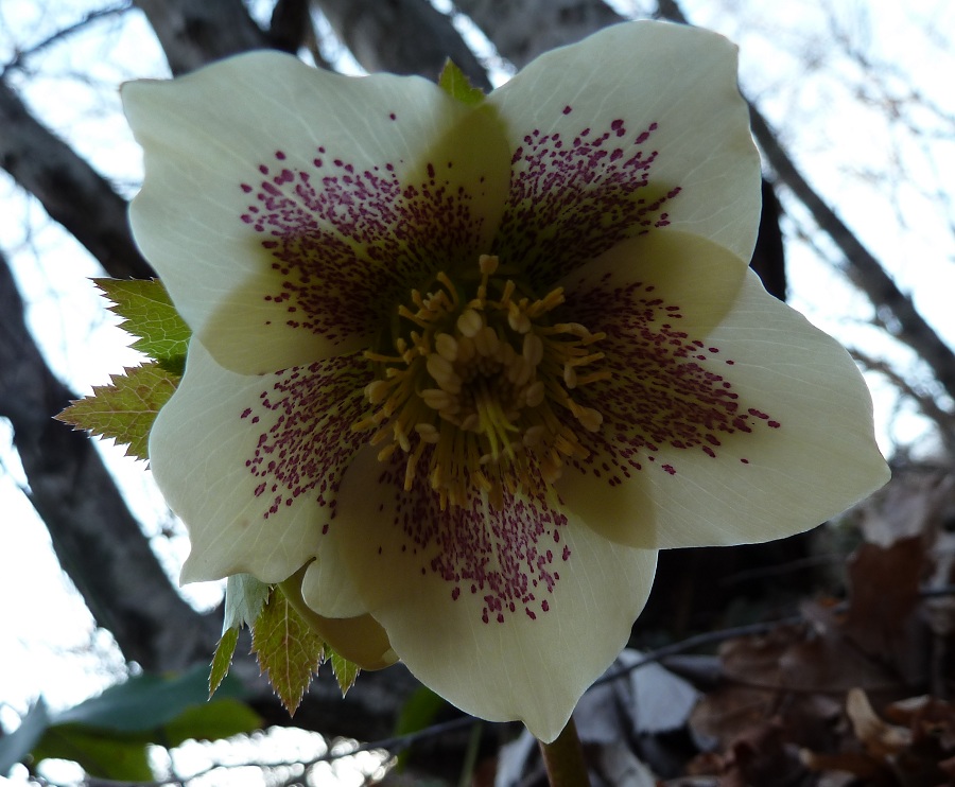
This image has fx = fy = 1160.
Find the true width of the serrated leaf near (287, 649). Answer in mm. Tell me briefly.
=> The real width of the serrated leaf near (287, 649) is roughly 7 millimetres.
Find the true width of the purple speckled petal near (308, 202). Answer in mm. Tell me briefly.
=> The real width of the purple speckled petal near (308, 202) is roughly 33 millimetres.
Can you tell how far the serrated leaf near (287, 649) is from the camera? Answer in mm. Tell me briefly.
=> From the viewpoint of this photo, the serrated leaf near (287, 649) is 119 millimetres away.
